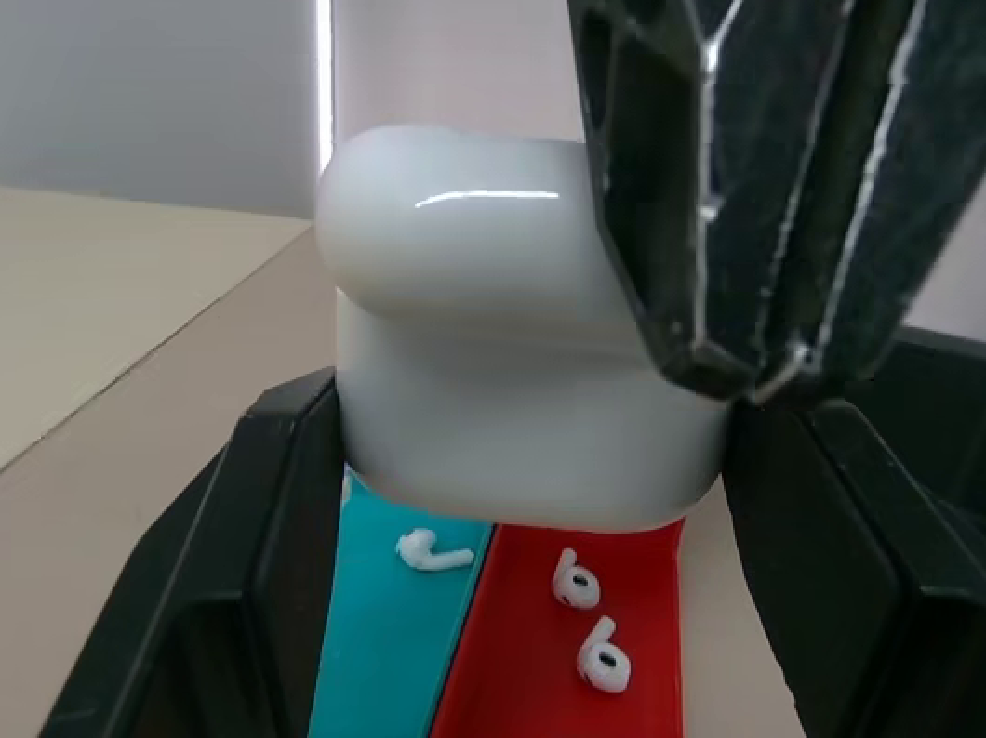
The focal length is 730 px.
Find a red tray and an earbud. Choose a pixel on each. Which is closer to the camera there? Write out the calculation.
Red tray: pixel (518, 703), depth: about 25.6 cm
Earbud: pixel (413, 547), depth: about 30.4 cm
Depths: 25.6 < 30.4
Answer: red tray
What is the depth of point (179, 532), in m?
0.07
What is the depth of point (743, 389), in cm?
5.8
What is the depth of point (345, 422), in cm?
9.3
